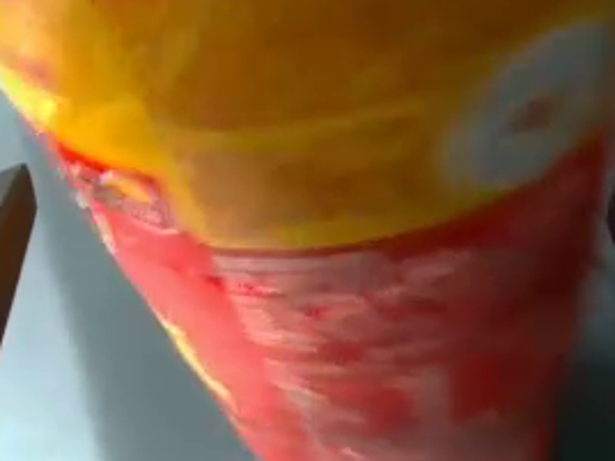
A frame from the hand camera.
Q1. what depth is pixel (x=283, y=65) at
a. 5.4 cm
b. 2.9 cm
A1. a

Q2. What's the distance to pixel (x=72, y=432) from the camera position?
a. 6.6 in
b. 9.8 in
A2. b

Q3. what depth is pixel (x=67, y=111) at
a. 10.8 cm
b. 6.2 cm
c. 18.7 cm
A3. b

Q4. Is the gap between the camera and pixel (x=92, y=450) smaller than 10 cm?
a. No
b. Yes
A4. a

